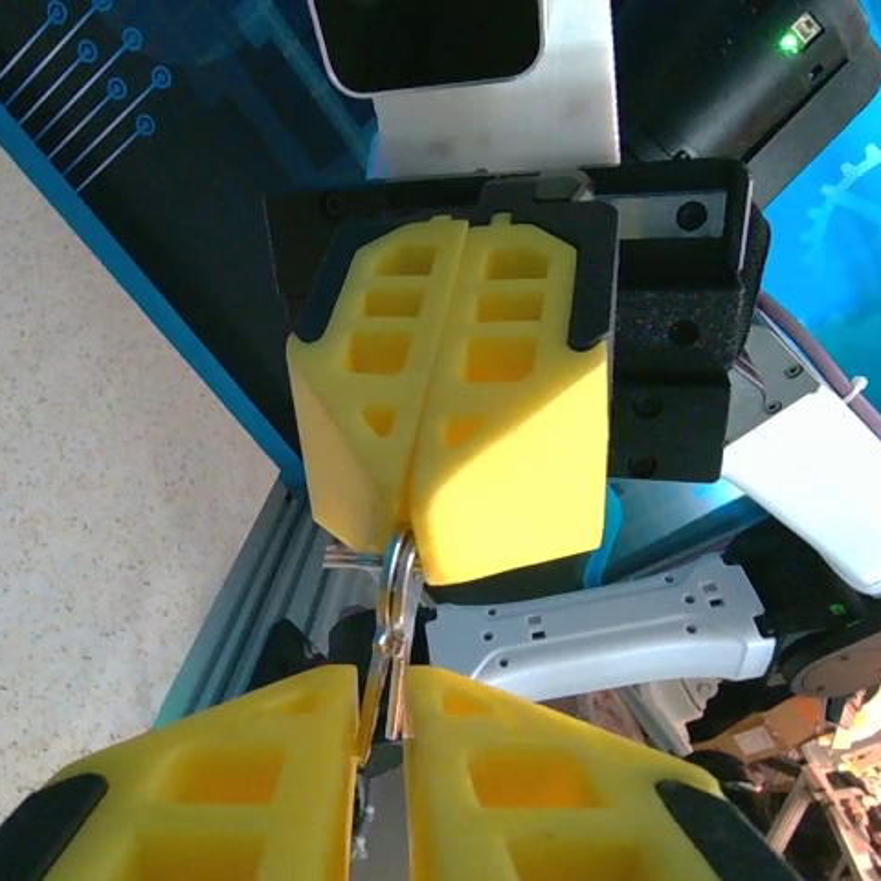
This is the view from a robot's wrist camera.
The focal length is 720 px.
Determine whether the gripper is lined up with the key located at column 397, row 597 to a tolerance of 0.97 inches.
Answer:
Yes
